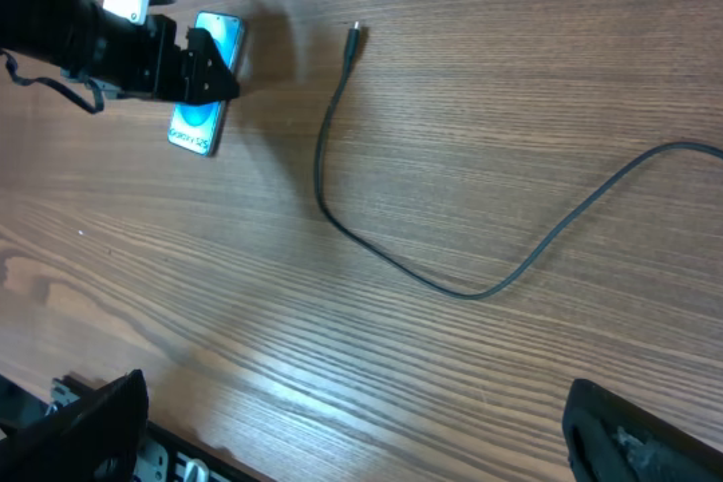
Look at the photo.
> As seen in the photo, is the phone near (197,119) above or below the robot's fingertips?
above
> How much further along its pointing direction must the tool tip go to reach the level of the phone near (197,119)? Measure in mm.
399 mm
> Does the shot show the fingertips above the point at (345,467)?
yes
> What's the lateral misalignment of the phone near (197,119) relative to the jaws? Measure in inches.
6.8 in left
